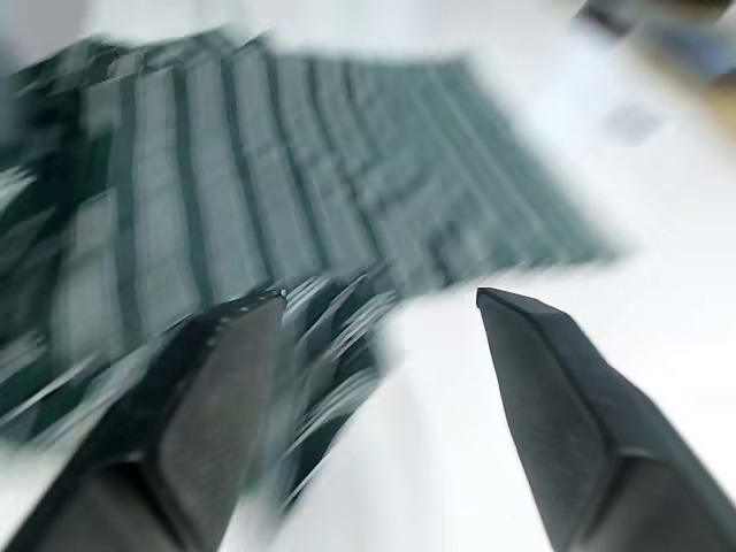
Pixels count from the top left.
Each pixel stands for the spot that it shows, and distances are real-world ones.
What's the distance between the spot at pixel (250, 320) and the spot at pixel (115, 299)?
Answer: 16.0 cm.
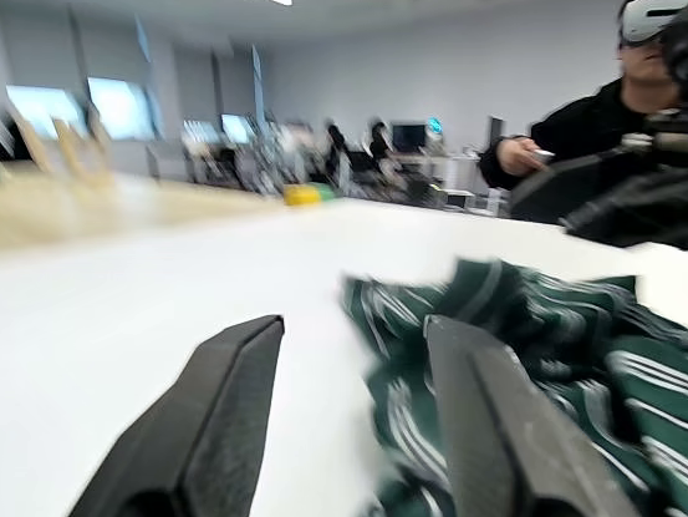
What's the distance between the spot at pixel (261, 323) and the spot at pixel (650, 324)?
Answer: 21.9 cm.
